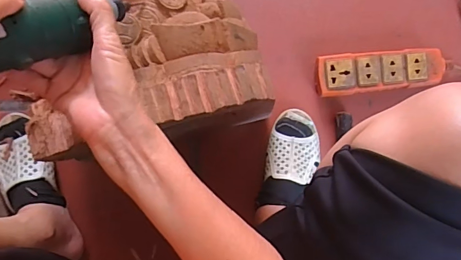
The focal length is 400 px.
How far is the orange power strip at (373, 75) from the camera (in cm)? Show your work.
Edges: (316, 78), (446, 63)
True size ≈ 20.9 cm
Size in pixels = √((446 − 316)² + (78 − 63)²) = 131 px
Distance = focal length × true size / size in pixels = 400 × 20.9 / 131 = 63.8 cm
